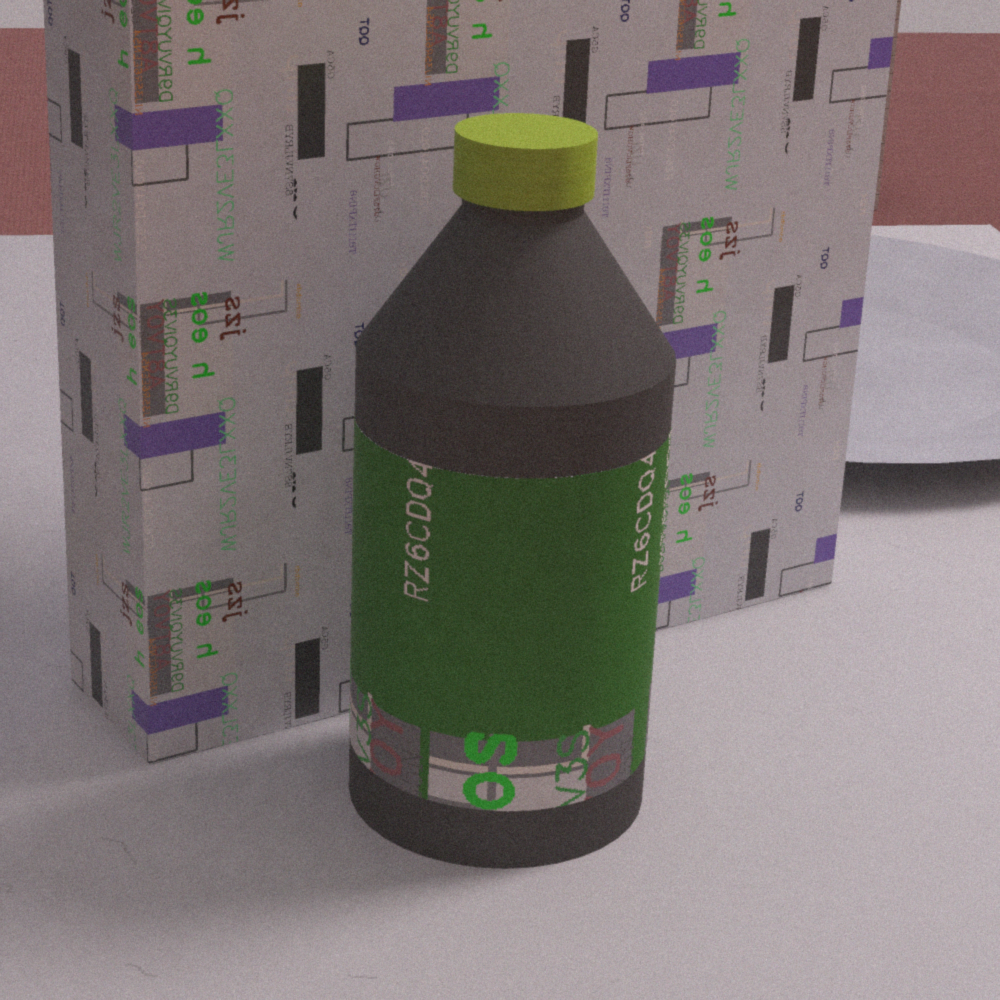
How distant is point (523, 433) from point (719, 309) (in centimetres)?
13.7

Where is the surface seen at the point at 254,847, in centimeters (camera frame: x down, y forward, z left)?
(7.8, 49.3, 5.5)

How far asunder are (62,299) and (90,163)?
42 millimetres

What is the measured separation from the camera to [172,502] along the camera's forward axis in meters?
0.50

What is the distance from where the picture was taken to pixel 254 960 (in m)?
0.45

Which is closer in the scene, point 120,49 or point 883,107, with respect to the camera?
point 120,49

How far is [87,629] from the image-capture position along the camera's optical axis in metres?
0.54

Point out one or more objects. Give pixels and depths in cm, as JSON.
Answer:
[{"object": "bottle", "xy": [508, 519], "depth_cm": 45.5}]

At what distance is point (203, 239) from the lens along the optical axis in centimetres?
48.0

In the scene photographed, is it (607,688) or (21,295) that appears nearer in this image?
(607,688)

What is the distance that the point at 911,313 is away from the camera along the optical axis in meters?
0.85

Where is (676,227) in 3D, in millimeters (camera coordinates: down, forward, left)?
(-68, 551, -44)

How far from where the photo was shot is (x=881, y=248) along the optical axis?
2.913ft

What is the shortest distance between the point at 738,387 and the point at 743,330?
0.02 m

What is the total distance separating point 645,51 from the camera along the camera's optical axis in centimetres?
52.6

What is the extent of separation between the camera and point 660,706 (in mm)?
561

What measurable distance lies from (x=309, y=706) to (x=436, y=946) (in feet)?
0.32

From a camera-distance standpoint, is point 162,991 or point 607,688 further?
point 607,688
